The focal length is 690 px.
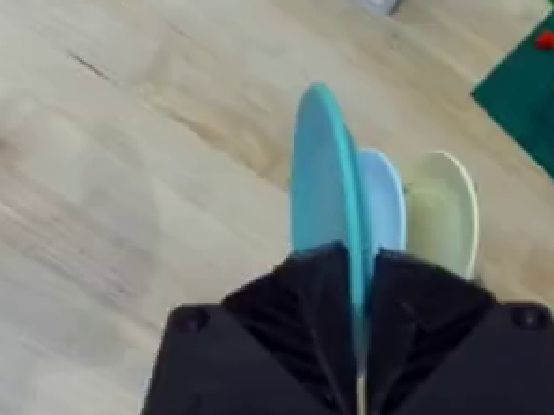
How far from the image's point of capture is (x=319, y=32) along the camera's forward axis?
562 millimetres

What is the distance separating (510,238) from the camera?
0.544 m

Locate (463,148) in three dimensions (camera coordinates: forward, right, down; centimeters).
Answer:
(55.8, 15.5, -4.9)

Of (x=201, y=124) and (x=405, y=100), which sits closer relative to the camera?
(x=201, y=124)

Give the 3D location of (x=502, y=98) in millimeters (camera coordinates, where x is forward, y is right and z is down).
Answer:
(580, 197, -96)

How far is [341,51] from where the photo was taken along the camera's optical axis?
0.561 metres

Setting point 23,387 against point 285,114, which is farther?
point 285,114

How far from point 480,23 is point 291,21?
176mm

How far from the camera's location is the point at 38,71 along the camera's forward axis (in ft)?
1.653

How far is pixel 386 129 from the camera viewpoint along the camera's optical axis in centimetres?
54.9

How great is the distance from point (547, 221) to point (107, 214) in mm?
349

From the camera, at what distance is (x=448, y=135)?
560mm

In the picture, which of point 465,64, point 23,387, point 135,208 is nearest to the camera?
point 23,387

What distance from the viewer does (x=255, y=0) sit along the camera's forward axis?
55.9 centimetres

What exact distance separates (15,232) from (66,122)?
84 millimetres

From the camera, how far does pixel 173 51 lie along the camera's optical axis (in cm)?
53.0

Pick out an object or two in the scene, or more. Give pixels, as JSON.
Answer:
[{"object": "teal plate", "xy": [320, 184]}]

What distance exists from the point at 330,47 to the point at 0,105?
24.8cm
